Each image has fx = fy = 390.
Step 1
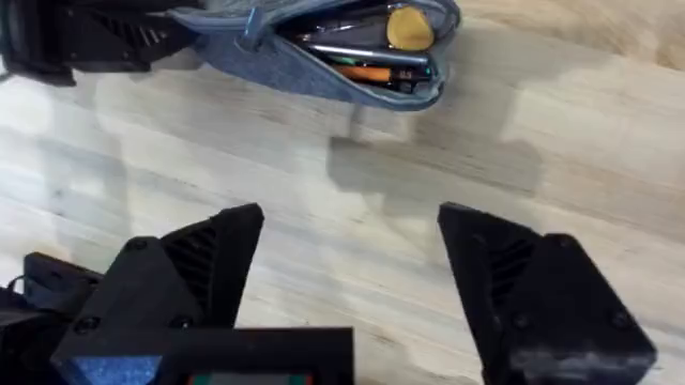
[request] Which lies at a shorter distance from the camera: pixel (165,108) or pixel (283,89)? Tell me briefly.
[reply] Going with pixel (283,89).
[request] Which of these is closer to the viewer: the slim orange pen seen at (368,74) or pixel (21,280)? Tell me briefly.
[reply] Going with the slim orange pen seen at (368,74).
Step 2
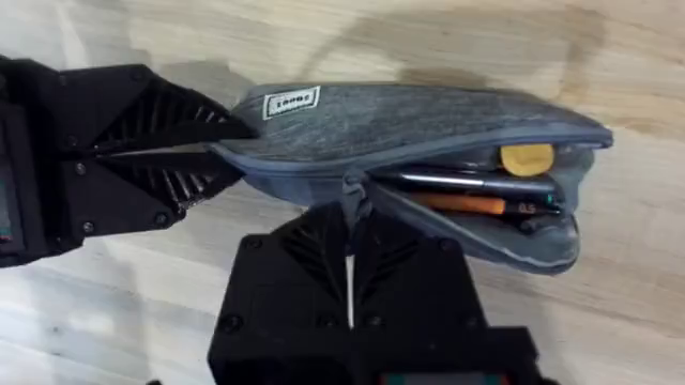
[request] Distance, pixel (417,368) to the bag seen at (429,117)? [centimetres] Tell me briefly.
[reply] Around 13.1cm, point to point.
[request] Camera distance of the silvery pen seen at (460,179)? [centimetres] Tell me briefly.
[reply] Close to 24.3cm.
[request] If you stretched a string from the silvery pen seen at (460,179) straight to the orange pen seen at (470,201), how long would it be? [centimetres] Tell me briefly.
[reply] Estimated: 1.6cm.
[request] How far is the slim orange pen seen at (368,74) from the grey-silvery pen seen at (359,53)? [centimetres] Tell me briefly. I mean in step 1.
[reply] roughly 1.9cm
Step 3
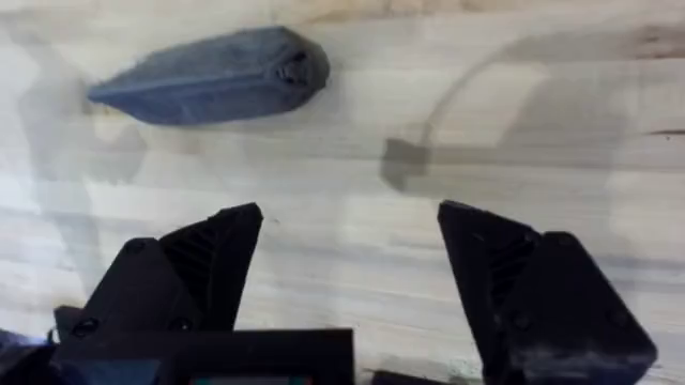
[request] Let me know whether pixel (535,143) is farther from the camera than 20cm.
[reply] Yes.
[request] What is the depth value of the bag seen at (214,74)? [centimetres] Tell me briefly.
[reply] The camera is 35.1cm from the bag seen at (214,74).
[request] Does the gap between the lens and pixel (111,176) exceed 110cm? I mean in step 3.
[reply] No.
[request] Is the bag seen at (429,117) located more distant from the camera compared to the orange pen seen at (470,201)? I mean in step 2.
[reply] No.
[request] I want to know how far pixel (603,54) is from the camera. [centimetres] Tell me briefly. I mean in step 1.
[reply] 32.5cm from the camera.
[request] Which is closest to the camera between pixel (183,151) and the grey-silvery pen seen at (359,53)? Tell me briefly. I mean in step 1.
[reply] Going with the grey-silvery pen seen at (359,53).
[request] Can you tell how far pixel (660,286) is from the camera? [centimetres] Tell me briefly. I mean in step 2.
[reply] Somewhere near 28.7cm.
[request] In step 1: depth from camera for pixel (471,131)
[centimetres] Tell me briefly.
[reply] 35.9cm or so.
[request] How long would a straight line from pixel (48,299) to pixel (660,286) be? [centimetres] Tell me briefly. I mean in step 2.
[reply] Looks like 50.8cm.
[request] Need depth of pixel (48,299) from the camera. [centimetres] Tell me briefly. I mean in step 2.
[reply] The camera is 35.6cm from pixel (48,299).
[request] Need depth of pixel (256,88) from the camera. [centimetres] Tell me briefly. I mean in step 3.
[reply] Roughly 35.2cm.
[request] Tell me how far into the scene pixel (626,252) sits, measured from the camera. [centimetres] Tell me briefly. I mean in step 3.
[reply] Approximately 34.6cm.
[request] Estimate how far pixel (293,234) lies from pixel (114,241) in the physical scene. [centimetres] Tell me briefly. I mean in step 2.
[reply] Estimated: 25.0cm.
